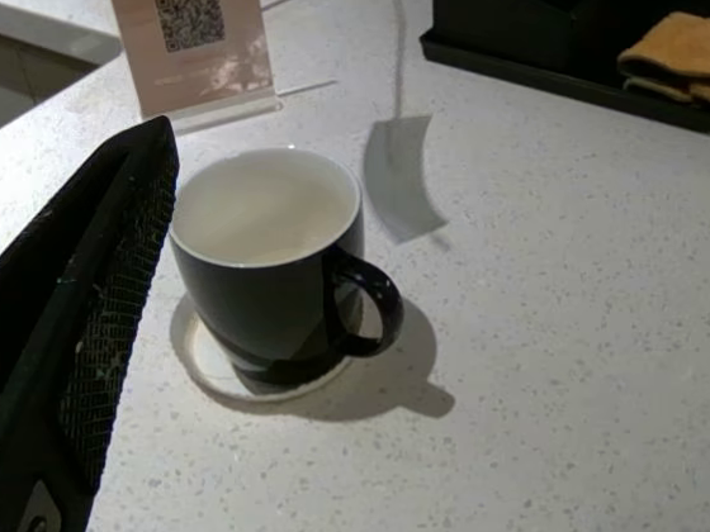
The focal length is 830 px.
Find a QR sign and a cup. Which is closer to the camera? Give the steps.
QR sign: at (189, 10), depth ≈ 57.1 cm
Cup: at (280, 276), depth ≈ 36.3 cm
Compare the depths: 36.3 < 57.1
Closer: cup
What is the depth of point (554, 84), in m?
0.612
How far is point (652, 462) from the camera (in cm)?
37.9
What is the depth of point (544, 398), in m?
0.409
